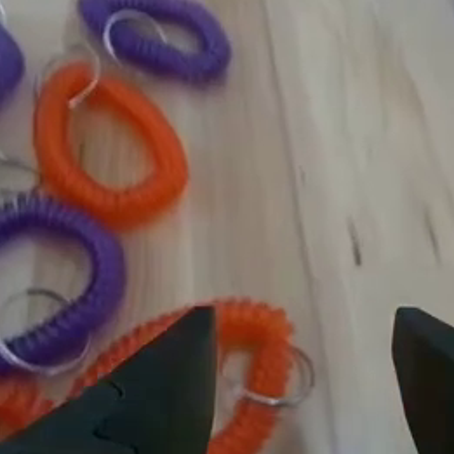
Grasp planning: width of the orange keychain near column 124, row 207?
1) 1.3 inches
2) 2.1 inches
3) 3.2 inches
-> 2) 2.1 inches
Can you measure the orange keychain near column 124, row 207 to the purple spring keychain near column 108, row 6?
1) 3.5 inches
2) 6.7 inches
-> 1) 3.5 inches
Depth-wise, which is further back, the purple spring keychain near column 108, row 6 or the orange keychain near column 124, row 207?
1) the purple spring keychain
2) the orange keychain
-> 1) the purple spring keychain
